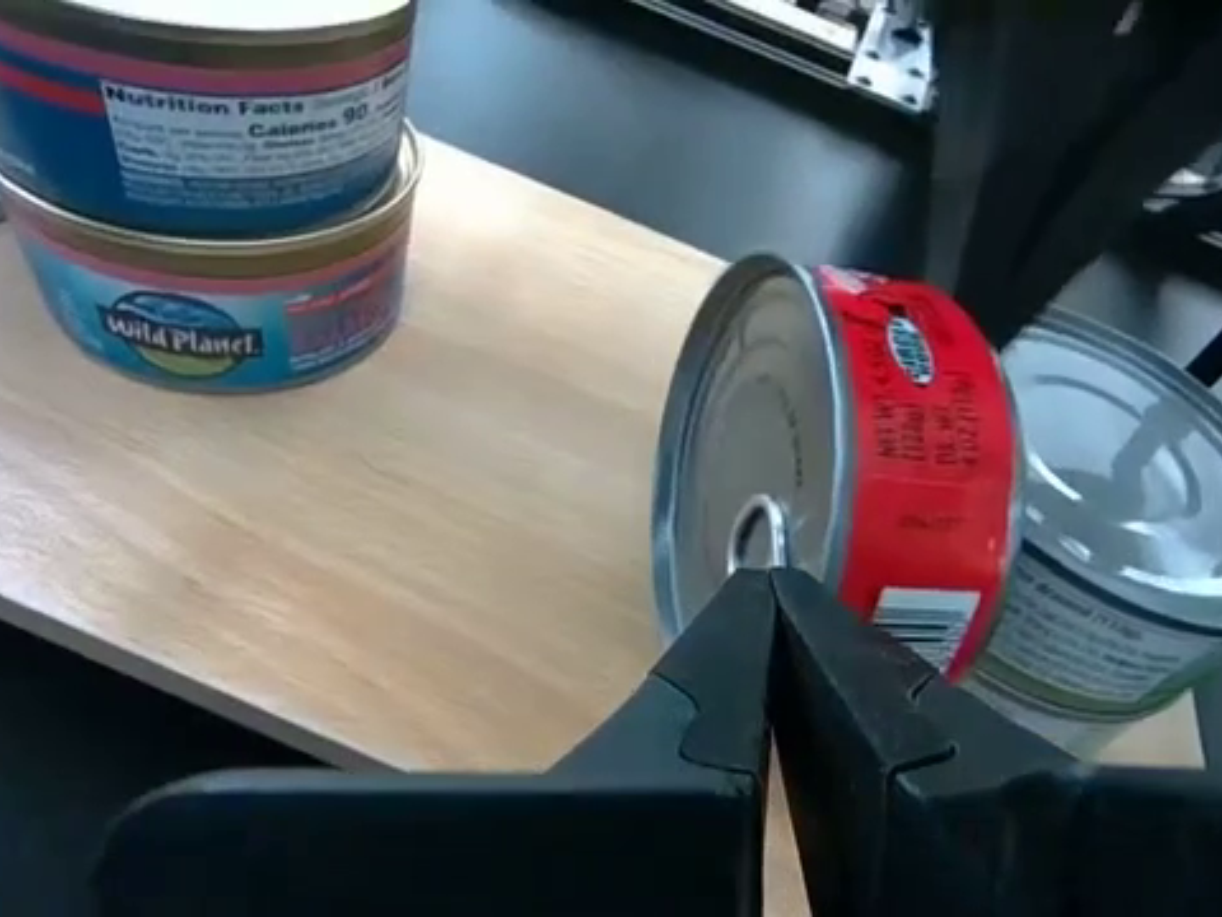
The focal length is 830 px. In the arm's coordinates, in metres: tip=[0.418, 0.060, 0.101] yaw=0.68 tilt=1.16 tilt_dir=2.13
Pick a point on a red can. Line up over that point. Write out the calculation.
Red can: at (838, 421)
Where the gripper would land: (670, 798)
Error right in the image ≈ 0.002 m
Error up in the image ≈ 0.017 m
Image right, in the arm's axes = (cos(yaw), sin(yaw)) = (cos(0.68), sin(0.68)) = (0.778, 0.629)
Image up, in the arm's axes = (-sin(yaw), cos(yaw)) = (-0.629, 0.778)
Move = error right × image right + error up × image up = 0.002 × (0.778, 0.629) + 0.017 × (-0.629, 0.778) = (-0.009, 0.014) m
Target = tip + move = (0.418, 0.060) + (-0.009, 0.014) = (0.409, 0.074) m
Distance to move = √((-0.009)² + 0.014²) = 0.017 m
Lined up already (within 0.02 m)? 0.017 < 0.02, so yes
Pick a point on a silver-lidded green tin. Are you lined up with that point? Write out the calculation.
Silver-lidded green tin: at (1167, 569)
Where the gripper would land: (670, 798)
Error right in the image ≈ 0.069 m
Error up in the image ≈ 0.020 m
Image right, in the arm's axes = (cos(yaw), sin(yaw)) = (cos(0.68), sin(0.68)) = (0.778, 0.629)
Image up, in the arm's axes = (-sin(yaw), cos(yaw)) = (-0.629, 0.778)
Move = error right × image right + error up × image up = 0.069 × (0.778, 0.629) + 0.020 × (-0.629, 0.778) = (0.041, 0.059) m
Target = tip + move = (0.418, 0.060) + (0.041, 0.059) = (0.459, 0.119) m
Distance to move = √(0.041² + 0.059²) = 0.072 m
Lined up (within 0.02 m)? 0.072 ≥ 0.02, so no
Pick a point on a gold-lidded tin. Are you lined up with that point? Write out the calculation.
Gold-lidded tin: at (204, 314)
Where the gripper would land: (670, 798)
Error right in the image ≈ -0.102 m
Error up in the image ≈ 0.067 m
Image right, in the arm's axes = (cos(yaw), sin(yaw)) = (cos(0.68), sin(0.68)) = (0.778, 0.629)
Image up, in the arm's axes = (-sin(yaw), cos(yaw)) = (-0.629, 0.778)
Move = error right × image right + error up × image up = -0.102 × (0.778, 0.629) + 0.067 × (-0.629, 0.778) = (-0.121, -0.012) m
Target = tip + move = (0.418, 0.060) + (-0.121, -0.012) = (0.297, 0.048) m
Distance to move = √((-0.121)² + (-0.012)²) = 0.122 m
Lined up (within 0.02 m)? 0.122 ≥ 0.02, so no
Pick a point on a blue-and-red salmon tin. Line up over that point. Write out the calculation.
Blue-and-red salmon tin: at (194, 118)
Where the gripper would land: (670, 798)
Error right in the image ≈ -0.097 m
Error up in the image ≈ 0.064 m
Image right, in the arm's axes = (cos(yaw), sin(yaw)) = (cos(0.68), sin(0.68)) = (0.778, 0.629)
Image up, in the arm's axes = (-sin(yaw), cos(yaw)) = (-0.629, 0.778)
Move = error right × image right + error up × image up = -0.097 × (0.778, 0.629) + 0.064 × (-0.629, 0.778) = (-0.116, -0.011) m
Target = tip + move = (0.418, 0.060) + (-0.116, -0.011) = (0.302, 0.049) m
Distance to move = √((-0.116)² + (-0.011)²) = 0.117 m
Lined up already (within 0.02 m)? 0.117 ≥ 0.02, so no
